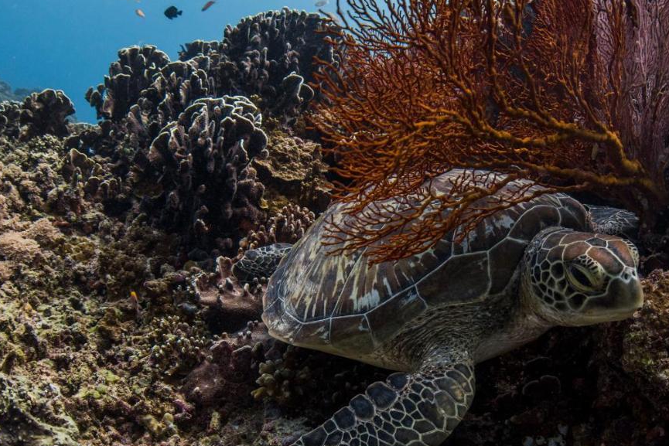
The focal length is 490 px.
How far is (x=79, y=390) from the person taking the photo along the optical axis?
3327 millimetres

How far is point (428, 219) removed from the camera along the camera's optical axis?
267cm

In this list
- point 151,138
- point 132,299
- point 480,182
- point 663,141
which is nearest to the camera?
point 480,182

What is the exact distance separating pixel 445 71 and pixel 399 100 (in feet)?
1.19

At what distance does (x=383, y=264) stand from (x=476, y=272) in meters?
0.55

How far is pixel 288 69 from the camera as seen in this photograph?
7.12m

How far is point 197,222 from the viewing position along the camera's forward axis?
4.73m

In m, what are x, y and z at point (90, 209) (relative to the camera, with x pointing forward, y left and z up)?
(5.30, 2.45, 0.15)

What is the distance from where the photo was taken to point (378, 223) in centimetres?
264

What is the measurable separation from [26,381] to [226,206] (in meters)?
2.17

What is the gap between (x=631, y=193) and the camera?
335cm

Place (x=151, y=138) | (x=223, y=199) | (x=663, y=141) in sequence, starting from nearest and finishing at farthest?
(x=663, y=141), (x=223, y=199), (x=151, y=138)

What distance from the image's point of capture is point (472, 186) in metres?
2.89

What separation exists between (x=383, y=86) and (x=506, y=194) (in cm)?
104

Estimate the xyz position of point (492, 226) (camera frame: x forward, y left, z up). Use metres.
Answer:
(2.74, -0.91, -0.02)

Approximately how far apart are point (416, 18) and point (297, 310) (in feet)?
6.27

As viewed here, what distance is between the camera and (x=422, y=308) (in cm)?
269

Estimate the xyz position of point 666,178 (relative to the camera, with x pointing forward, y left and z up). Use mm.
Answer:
(3346, -2430, 321)

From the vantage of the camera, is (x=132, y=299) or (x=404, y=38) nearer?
(x=404, y=38)

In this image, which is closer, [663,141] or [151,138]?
[663,141]

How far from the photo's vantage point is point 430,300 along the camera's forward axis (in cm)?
268

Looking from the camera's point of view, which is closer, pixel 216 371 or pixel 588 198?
pixel 216 371

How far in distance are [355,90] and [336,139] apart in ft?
2.47
